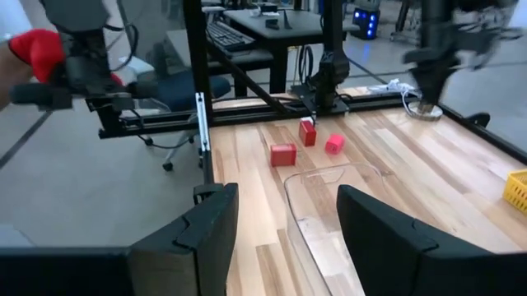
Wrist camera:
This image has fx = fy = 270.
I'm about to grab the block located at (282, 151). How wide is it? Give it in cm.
around 5.6 cm
